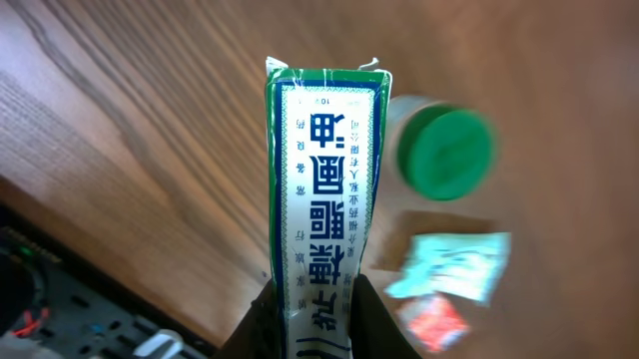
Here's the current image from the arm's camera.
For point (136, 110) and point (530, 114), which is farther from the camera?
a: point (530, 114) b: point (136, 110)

a

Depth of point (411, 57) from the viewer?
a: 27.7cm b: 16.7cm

a

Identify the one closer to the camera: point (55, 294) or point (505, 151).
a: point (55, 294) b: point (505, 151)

a

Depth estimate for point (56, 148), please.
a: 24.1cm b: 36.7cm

a

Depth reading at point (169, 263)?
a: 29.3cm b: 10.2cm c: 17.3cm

a

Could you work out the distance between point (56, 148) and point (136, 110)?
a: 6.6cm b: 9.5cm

a

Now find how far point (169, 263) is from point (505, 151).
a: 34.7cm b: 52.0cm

a

